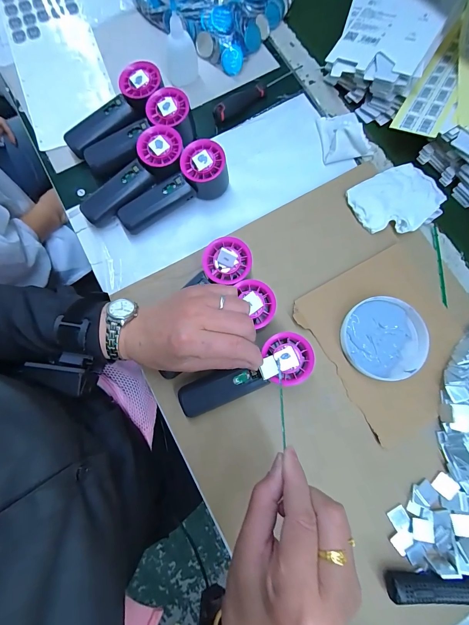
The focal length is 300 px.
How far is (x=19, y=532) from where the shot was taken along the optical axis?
0.168 metres

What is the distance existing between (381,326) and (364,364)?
54 millimetres

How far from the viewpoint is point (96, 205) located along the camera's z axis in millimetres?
382

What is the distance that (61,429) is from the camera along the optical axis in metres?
0.213

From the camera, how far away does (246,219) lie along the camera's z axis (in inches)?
16.03

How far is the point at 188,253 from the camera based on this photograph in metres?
0.398

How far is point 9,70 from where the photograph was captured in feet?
1.540

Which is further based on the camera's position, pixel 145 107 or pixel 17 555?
pixel 145 107

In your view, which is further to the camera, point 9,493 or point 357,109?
point 357,109

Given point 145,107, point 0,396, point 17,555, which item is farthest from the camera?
point 145,107

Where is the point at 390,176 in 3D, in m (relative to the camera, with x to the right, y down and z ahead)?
(0.216, -0.188, 0.409)

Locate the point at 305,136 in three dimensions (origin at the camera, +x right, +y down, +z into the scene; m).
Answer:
(0.106, -0.262, 0.439)

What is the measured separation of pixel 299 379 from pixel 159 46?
1.806 feet

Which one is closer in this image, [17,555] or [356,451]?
[17,555]

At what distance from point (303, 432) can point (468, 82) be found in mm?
541

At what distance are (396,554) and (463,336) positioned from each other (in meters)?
0.265

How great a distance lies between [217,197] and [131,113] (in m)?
0.158

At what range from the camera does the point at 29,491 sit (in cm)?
18.2

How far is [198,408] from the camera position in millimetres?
335

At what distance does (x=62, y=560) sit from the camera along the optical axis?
0.176 meters

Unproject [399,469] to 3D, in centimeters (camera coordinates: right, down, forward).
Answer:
(19.1, 18.2, 34.2)

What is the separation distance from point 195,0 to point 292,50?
0.162 m

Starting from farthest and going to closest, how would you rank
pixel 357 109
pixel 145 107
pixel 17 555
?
pixel 357 109
pixel 145 107
pixel 17 555
